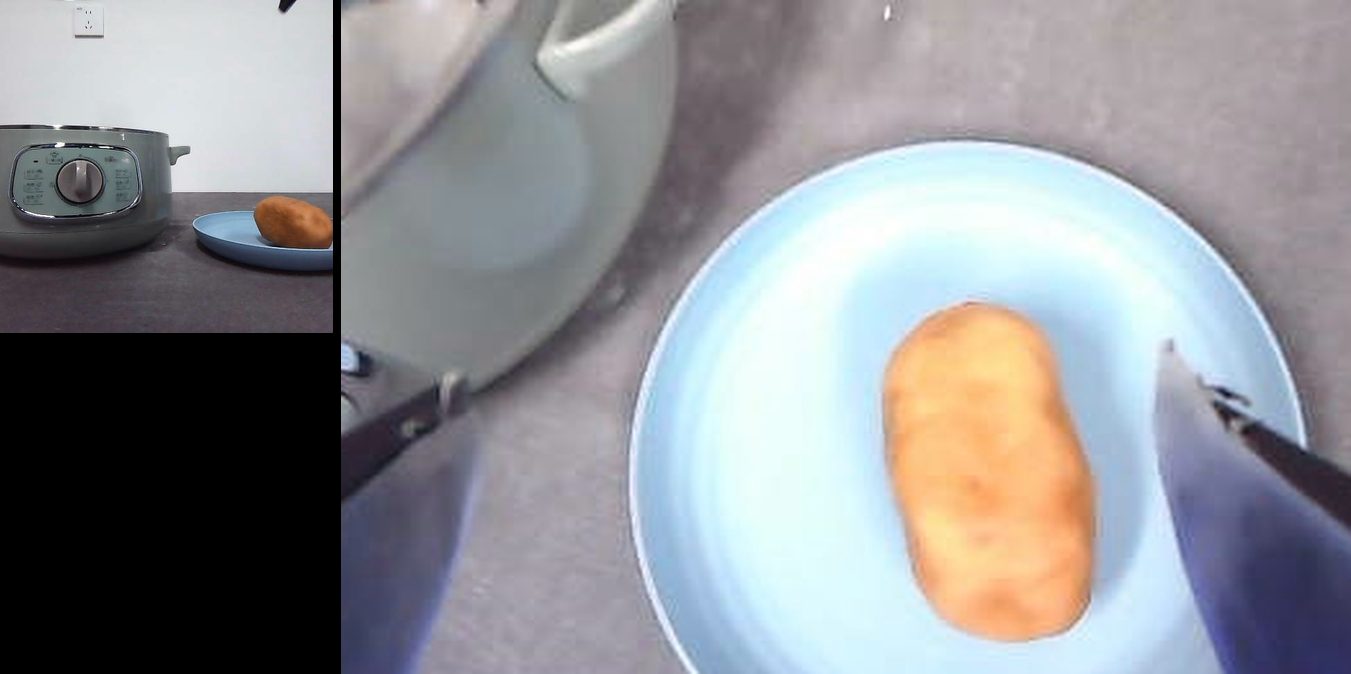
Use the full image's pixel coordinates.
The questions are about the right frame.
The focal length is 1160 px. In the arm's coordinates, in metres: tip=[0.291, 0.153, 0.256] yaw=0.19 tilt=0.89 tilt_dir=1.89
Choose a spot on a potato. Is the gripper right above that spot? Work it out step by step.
Potato: pixel (989, 466)
Where the gripper would land: (941, 665)
Gap right in the picture ≈ 0.018 m
Gap up in the picture ≈ 0.042 m
Picture right, in the arm's axes = (cos(yaw), sin(yaw)) = (cos(0.19), sin(0.19)) = (0.982, 0.189)
Picture up, in the arm's axes = (-sin(yaw), cos(yaw)) = (-0.189, 0.982)
Move = gap right × picture right + gap up × picture up = 0.018 × (0.982, 0.189) + 0.042 × (-0.189, 0.982) = (0.010, 0.045) m
Goal = tip + move = (0.291, 0.153) + (0.010, 0.045) = (0.301, 0.198) m
Distance to move = √(0.010² + 0.045²) = 0.046 m
Lined up (within 0.02 m)? 0.046 ≥ 0.02, so no
